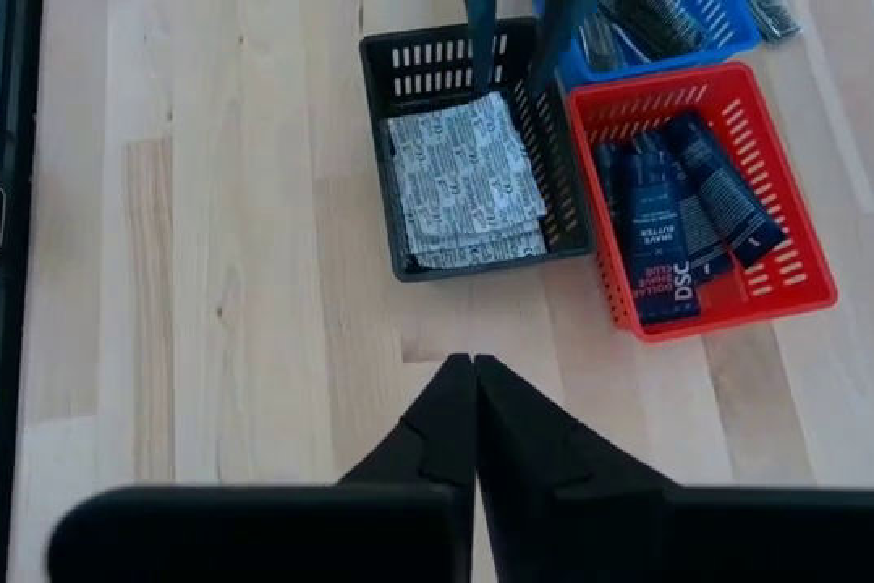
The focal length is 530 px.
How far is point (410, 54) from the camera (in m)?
0.326
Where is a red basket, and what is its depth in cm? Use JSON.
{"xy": [772, 290], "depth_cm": 30.9}
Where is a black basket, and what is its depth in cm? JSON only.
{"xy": [420, 59], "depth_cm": 33.1}
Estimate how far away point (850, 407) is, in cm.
31.8
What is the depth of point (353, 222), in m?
0.343
